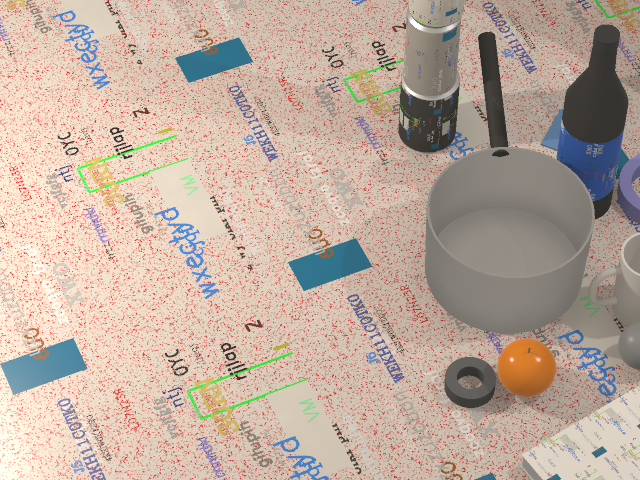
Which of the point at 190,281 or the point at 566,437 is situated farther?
the point at 190,281

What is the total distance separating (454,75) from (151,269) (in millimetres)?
444

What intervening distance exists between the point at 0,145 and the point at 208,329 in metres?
0.40

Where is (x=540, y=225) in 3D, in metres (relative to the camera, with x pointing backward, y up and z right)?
(-2.709, 0.018, 0.275)

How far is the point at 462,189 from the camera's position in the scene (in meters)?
2.68

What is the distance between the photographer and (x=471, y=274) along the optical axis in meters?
2.54

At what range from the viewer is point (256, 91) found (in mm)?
2849

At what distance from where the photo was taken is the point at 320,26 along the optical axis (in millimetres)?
2922

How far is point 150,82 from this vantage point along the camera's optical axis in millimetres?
2858

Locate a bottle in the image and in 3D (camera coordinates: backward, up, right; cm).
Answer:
[595, 121], at (-257.0, 14.0, 32.6)

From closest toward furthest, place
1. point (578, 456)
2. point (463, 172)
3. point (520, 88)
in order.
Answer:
point (578, 456) < point (463, 172) < point (520, 88)

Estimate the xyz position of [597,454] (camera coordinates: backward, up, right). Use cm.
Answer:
(-247.8, -24.5, 31.7)

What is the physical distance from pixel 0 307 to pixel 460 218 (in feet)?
1.90

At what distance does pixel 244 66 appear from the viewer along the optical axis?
287.6 centimetres

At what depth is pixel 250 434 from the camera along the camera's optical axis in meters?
2.52

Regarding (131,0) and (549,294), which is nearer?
(549,294)

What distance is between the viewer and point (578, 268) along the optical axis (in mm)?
2573

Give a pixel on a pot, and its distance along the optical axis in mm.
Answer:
[506, 228], 2706 mm

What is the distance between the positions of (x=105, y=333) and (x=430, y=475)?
43.3 centimetres
